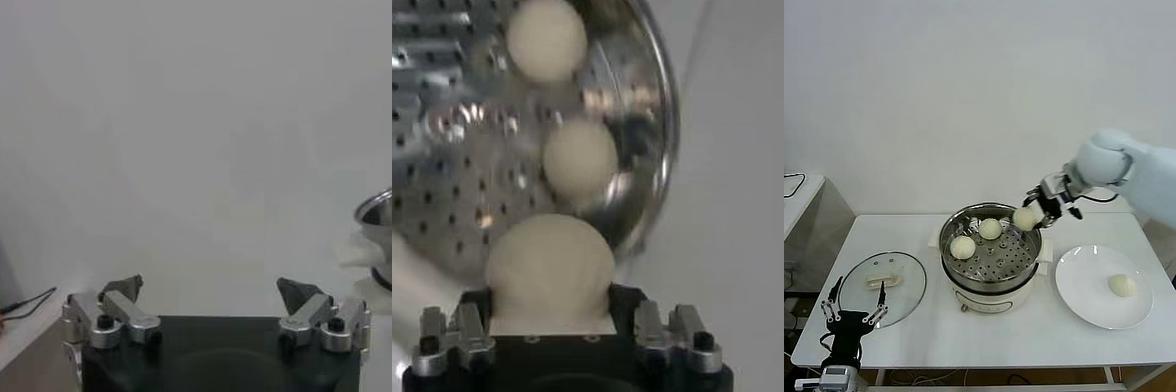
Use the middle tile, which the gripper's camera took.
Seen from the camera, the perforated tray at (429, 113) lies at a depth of 33.5 centimetres.
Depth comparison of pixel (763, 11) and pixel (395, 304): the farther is pixel (763, 11).
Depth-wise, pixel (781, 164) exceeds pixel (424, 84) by 21.2 centimetres.
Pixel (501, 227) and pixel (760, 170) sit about 36.0 centimetres from each other.
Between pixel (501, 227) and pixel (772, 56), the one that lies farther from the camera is pixel (772, 56).
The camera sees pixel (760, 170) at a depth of 56.4 centimetres.
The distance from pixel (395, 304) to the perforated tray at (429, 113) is 15.8 centimetres.
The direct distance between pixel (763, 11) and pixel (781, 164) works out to 28.3 centimetres.
